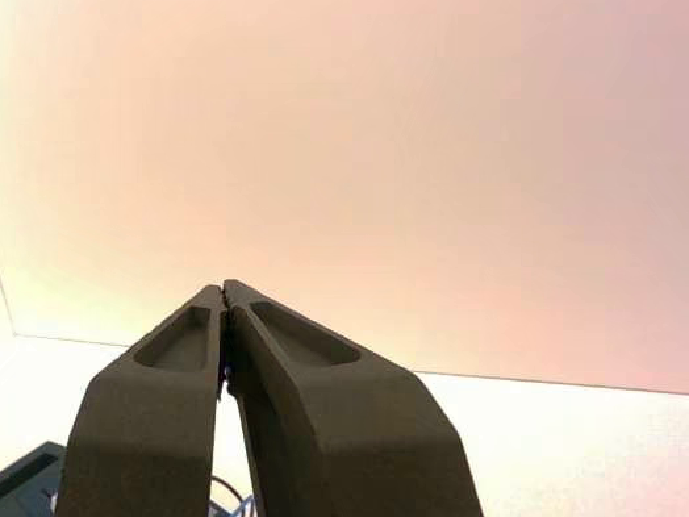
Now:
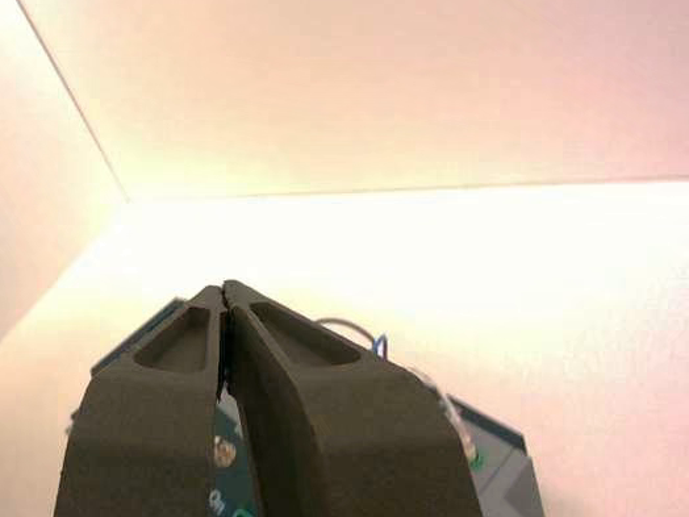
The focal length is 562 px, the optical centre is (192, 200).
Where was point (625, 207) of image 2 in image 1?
[478, 399]
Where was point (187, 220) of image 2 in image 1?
[77, 356]
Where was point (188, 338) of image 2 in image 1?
on the gripper
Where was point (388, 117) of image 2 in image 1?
[283, 285]
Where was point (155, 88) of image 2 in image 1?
[71, 220]
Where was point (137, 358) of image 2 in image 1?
on the gripper
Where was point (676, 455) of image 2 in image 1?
out of view
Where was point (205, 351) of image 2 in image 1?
on the gripper
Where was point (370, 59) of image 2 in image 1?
[273, 230]
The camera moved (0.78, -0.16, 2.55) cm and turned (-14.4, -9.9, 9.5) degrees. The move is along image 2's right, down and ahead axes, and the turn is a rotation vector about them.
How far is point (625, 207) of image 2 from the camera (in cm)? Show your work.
Match in image 1: (478, 399)
Lens distortion: small
With the camera's turn undone = (478, 399) rotated by (14.4, 9.9, -9.5) degrees = (616, 204)
Disparity in x = 616 - 625 = -9 px, too small to triangulate
Estimated depth: about 55.4 cm
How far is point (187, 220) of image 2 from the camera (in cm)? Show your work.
Match in image 1: (77, 356)
Lens distortion: small
With the camera's turn undone = (77, 356) rotated by (14.4, 9.9, -9.5) degrees = (193, 218)
Disparity in x = 193 - 187 = 6 px, too small to triangulate
Estimated depth: about 94.4 cm
